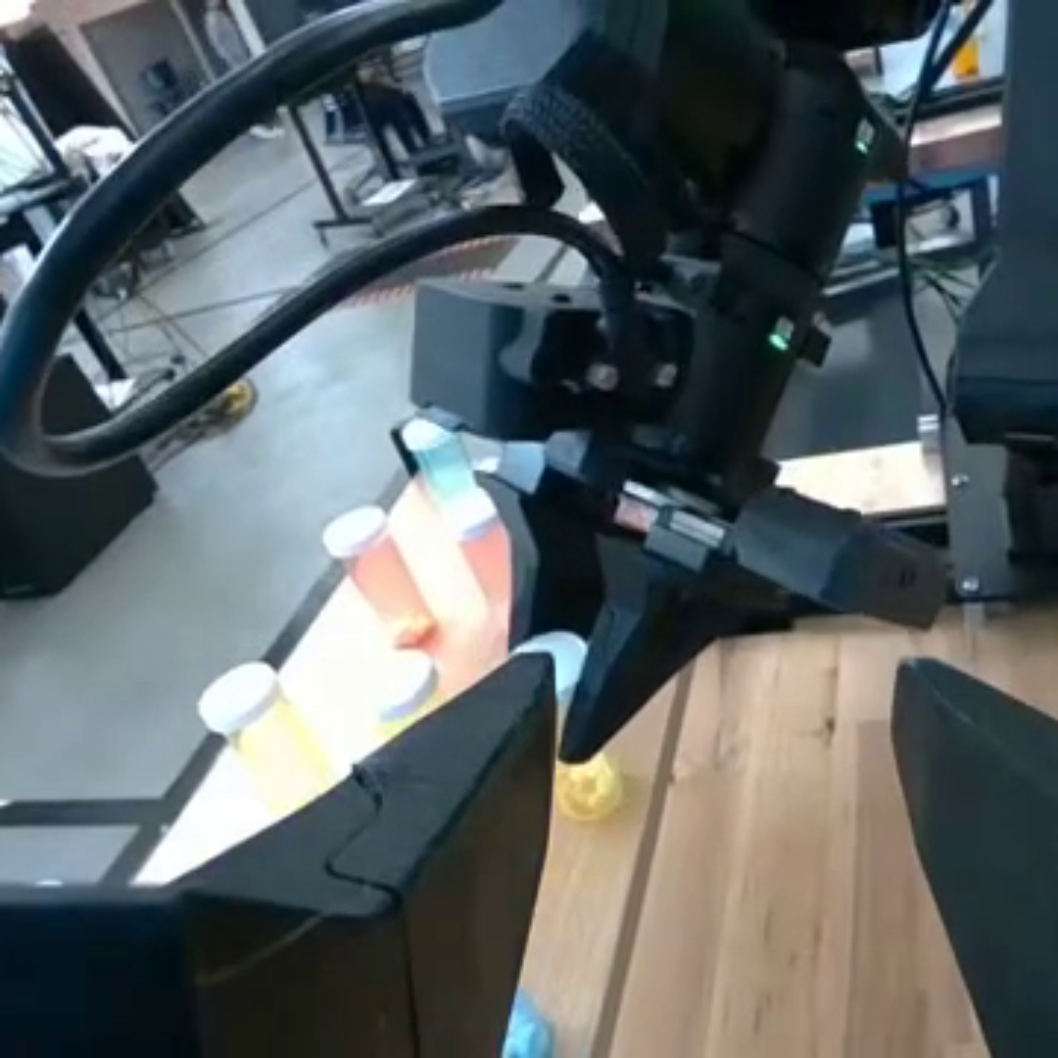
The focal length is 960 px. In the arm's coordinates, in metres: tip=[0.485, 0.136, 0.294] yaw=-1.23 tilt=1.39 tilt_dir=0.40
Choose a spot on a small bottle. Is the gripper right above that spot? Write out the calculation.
Small bottle: at (248, 709)
Going straight down, the gripper lands: below the image
Gap right in the image ≈ -0.178 m
Gap up in the image ≈ 0.153 m
Image right, in the arm's axes = (cos(yaw), sin(yaw)) = (cos(-1.23), sin(-1.23)) = (0.334, -0.942)
Image up, in the arm's axes = (-sin(yaw), cos(yaw)) = (0.942, 0.334)
Move = gap right * image right + gap up * image up = -0.178 * (0.334, -0.942) + 0.153 * (0.942, 0.334) = (0.085, 0.219) m
Goal = tip + move = (0.485, 0.136) + (0.085, 0.219) = (0.570, 0.355) m
Distance to move = sqrt(0.085^2 + 0.219^2) = 0.235 m
Lined up (within 0.02 m)? 0.235 >= 0.02, so no
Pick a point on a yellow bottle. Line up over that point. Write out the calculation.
Yellow bottle: at (586, 783)
Going straight down, the gripper lands: below the image
Gap right in the image ≈ -0.079 m
Gap up in the image ≈ 0.144 m
Image right, in the arm's axes = (cos(yaw), sin(yaw)) = (cos(-1.23), sin(-1.23)) = (0.334, -0.942)
Image up, in the arm's axes = (-sin(yaw), cos(yaw)) = (0.942, 0.334)
Move = gap right * image right + gap up * image up = -0.079 * (0.334, -0.942) + 0.144 * (0.942, 0.334) = (0.109, 0.123) m
Goal = tip + move = (0.485, 0.136) + (0.109, 0.123) = (0.594, 0.259) m
Distance to move = sqrt(0.109^2 + 0.123^2) = 0.164 m
Lined up already (within 0.02 m)? 0.164 >= 0.02, so no
